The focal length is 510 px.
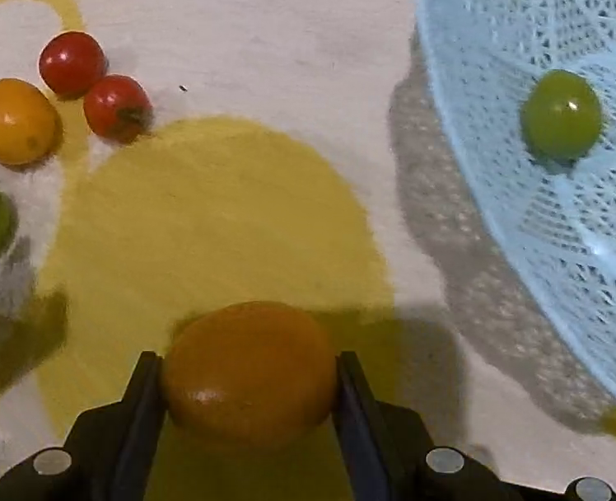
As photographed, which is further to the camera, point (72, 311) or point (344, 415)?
point (72, 311)

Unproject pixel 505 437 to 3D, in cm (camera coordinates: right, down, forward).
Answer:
(6.2, 5.8, 14.2)

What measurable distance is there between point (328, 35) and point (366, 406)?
0.504 ft

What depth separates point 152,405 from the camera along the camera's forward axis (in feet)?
0.326

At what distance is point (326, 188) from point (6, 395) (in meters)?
0.144

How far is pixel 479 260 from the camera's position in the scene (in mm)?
158

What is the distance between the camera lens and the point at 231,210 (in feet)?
0.581

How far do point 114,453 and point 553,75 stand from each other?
162 mm

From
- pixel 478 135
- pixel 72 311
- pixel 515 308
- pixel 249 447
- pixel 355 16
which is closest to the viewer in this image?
pixel 249 447

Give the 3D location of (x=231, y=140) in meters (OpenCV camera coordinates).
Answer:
(-0.028, -0.041, 0.186)

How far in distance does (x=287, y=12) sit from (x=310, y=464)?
0.177m

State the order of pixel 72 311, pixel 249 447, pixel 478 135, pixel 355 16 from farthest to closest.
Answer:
pixel 355 16 > pixel 72 311 > pixel 478 135 > pixel 249 447

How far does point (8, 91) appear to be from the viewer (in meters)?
0.174

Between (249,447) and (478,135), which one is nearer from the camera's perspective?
(249,447)

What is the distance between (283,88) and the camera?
0.623ft

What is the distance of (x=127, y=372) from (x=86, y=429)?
0.082 m

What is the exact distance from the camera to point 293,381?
0.336ft

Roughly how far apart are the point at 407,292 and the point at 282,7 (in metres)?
0.132

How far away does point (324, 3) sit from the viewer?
200mm

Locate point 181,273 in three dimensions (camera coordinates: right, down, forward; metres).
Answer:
(-0.044, 0.008, 0.172)

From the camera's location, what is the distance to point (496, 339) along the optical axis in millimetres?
150

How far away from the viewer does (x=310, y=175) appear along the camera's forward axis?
6.98 inches

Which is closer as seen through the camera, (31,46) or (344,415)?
(344,415)
